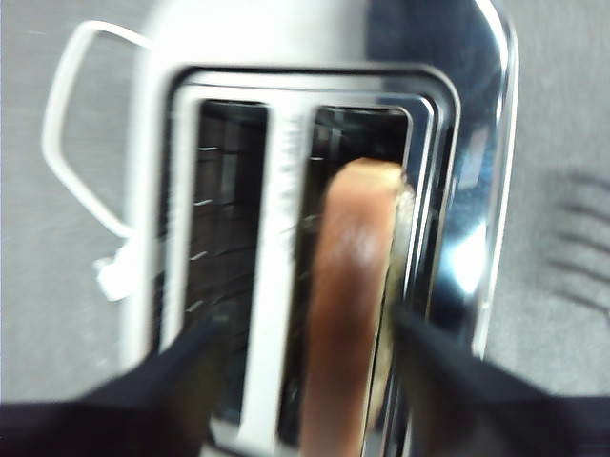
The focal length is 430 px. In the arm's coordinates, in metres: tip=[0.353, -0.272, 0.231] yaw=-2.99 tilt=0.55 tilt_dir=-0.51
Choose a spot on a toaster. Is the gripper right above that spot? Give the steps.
Toaster: at (259, 95)
Where the gripper would land: (313, 315)
Error right in the picture ≈ -0.037 m
Error up in the picture ≈ 0.080 m
Picture right, in the arm's axes = (cos(yaw), sin(yaw)) = (cos(-2.99), sin(-2.99)) = (-0.989, -0.151)
Picture up, in the arm's axes = (-sin(yaw), cos(yaw)) = (0.151, -0.989)
Move = error right × picture right + error up × picture up = -0.037 × (-0.989, -0.151) + 0.080 × (0.151, -0.989) = (0.049, -0.074) m
Target = tip + move = (0.353, -0.272) + (0.049, -0.074) = (0.402, -0.346) m
Distance to move = √(0.049² + (-0.074)²) = 0.089 m
Lined up (within 0.02 m)? 0.089 ≥ 0.02, so no
